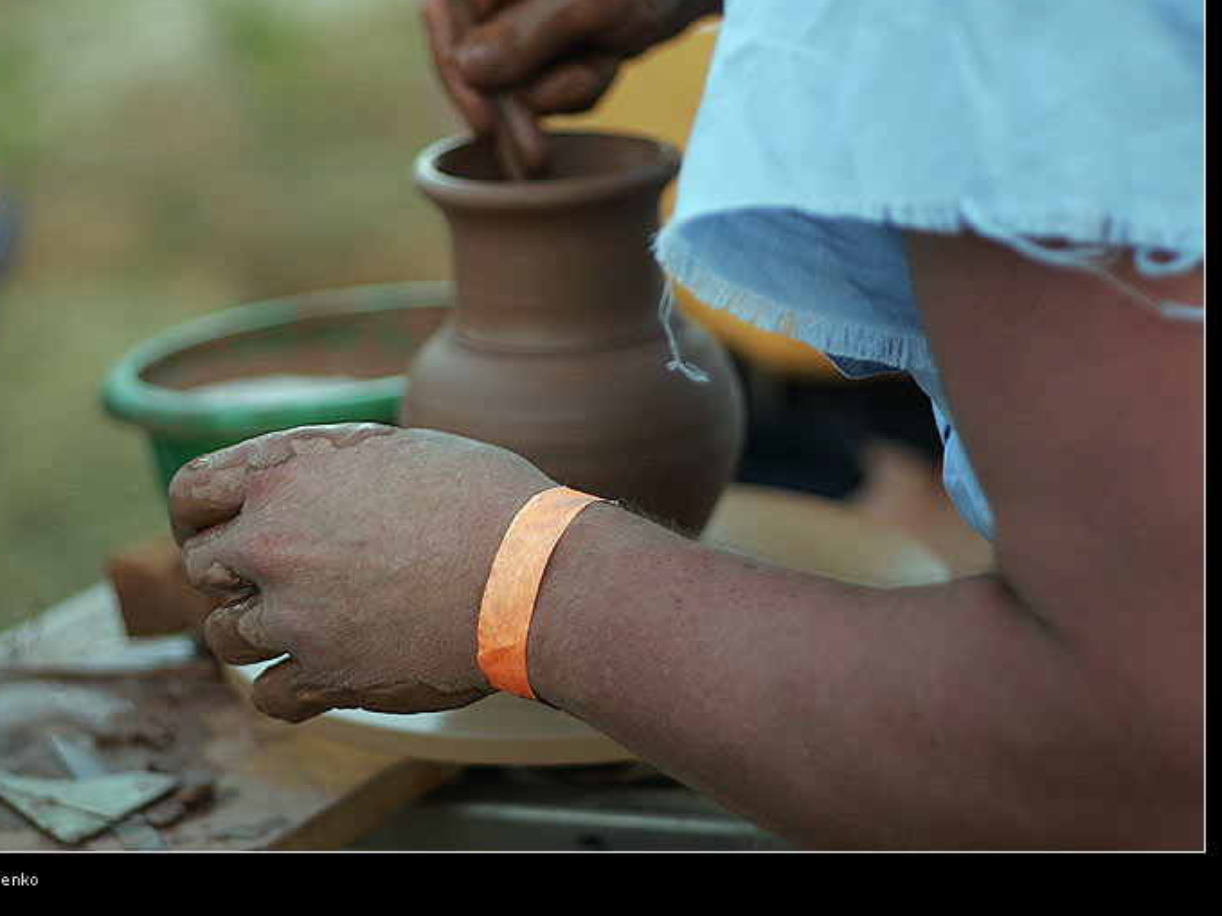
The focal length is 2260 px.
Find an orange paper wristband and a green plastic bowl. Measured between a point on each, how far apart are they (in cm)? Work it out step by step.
Orange paper wristband: at (521, 585), depth ≈ 78.2 cm
Green plastic bowl: at (274, 366), depth ≈ 123.4 cm
Difference in the image plane ≈ 15.0 cm
Depth difference = 123.4 - 78.2 = 45.2 cm
Distance = √(difference in the image plane² + depth difference²) = √(15.0² + 45.2²) = 47.6 cm
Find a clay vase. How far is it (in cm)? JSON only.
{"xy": [575, 330], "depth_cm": 101.9}
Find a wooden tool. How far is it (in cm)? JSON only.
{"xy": [499, 101], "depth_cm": 104.4}
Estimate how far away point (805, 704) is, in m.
0.74
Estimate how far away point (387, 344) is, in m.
1.26
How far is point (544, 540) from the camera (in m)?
0.78
